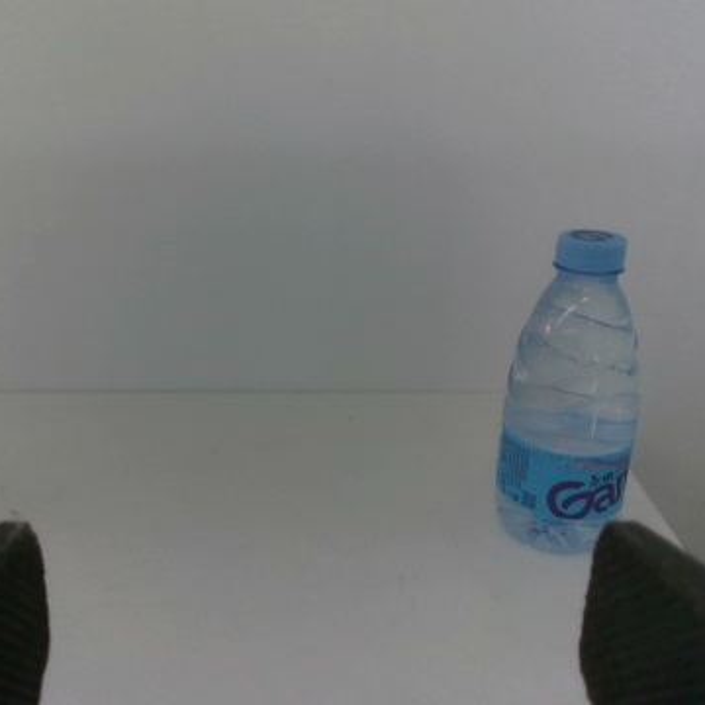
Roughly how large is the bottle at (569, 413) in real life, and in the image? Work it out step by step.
Physical span ≈ 16.4 cm
Edges: (554, 550), (591, 231)
Apparent span = √((591 - 554)² + (550 - 231)²) = 321 px
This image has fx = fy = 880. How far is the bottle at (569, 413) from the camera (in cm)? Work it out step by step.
Depth = focal length × physical span / apparent span = 880 × 16.4 / 321 = 45.0 cm
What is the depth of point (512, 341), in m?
0.643
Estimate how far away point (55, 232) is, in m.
0.619
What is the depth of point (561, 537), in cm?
45.8
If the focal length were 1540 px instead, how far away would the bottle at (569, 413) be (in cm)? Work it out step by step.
Depth = focal length × physical span / apparent span = 1540 × 16.4 / 321 = 78.7 cm
